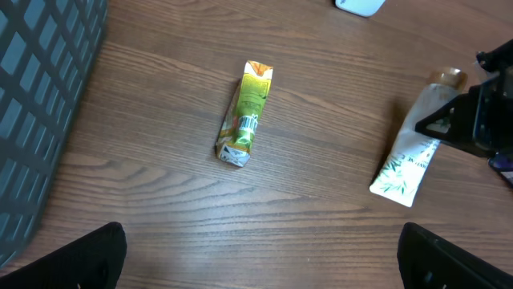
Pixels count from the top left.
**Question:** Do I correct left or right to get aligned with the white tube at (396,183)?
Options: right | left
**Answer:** right

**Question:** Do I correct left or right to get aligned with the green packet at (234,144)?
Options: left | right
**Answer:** left

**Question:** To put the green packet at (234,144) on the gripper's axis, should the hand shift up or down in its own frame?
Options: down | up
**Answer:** down

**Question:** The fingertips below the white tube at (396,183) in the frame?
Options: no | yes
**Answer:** yes

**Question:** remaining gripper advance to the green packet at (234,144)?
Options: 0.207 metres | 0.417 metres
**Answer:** 0.207 metres

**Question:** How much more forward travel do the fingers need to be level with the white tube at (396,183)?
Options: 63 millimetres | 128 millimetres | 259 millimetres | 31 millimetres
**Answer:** 259 millimetres

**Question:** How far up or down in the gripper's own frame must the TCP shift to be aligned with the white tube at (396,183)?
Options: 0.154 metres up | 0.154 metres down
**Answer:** 0.154 metres down

